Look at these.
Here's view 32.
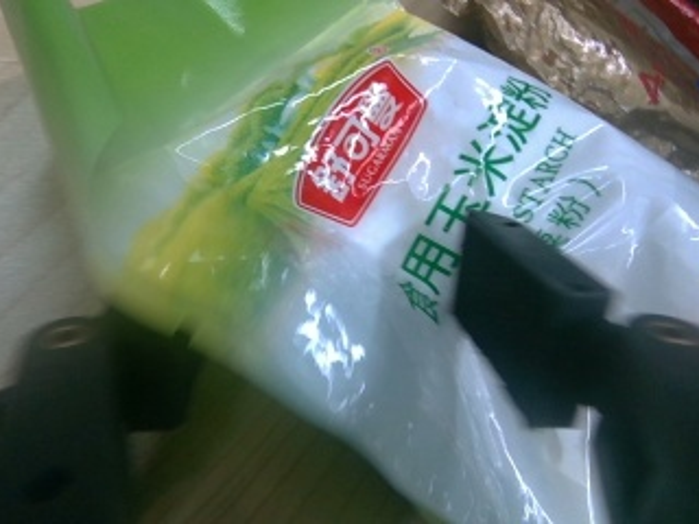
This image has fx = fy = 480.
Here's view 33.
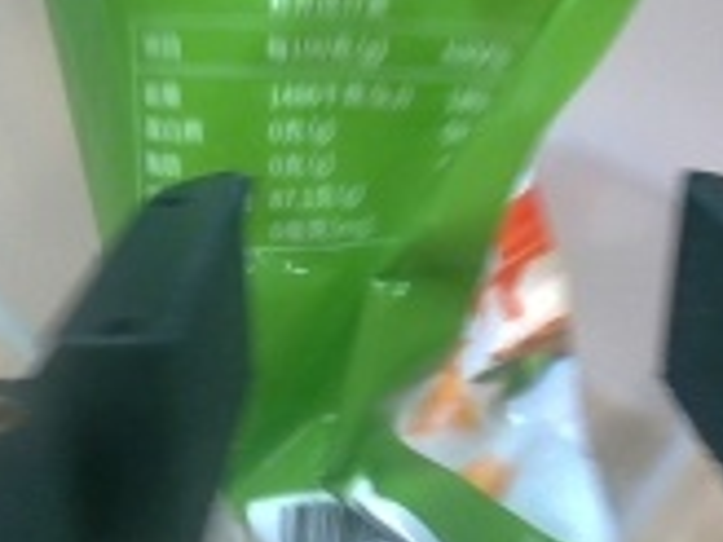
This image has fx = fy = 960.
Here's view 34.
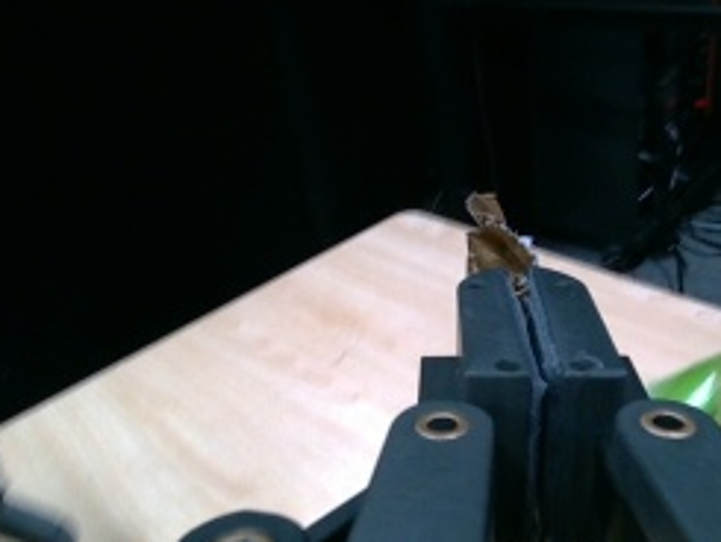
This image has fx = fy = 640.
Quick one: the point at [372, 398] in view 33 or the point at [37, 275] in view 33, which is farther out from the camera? point at [37, 275] in view 33
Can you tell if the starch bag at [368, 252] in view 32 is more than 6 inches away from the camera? no
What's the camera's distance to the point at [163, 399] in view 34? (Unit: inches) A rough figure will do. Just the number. 21
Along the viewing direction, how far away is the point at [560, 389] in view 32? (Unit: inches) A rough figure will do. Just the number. 3
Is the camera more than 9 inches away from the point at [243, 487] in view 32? no
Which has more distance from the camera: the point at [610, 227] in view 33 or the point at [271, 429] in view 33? point at [610, 227] in view 33
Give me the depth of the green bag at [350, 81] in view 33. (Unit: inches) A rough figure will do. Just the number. 5
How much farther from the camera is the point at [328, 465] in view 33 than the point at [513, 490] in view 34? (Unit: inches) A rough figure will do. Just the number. 3
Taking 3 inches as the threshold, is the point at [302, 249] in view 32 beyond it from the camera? yes
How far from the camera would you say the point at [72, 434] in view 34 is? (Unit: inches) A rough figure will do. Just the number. 20
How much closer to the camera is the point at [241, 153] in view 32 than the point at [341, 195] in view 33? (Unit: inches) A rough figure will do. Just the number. 2
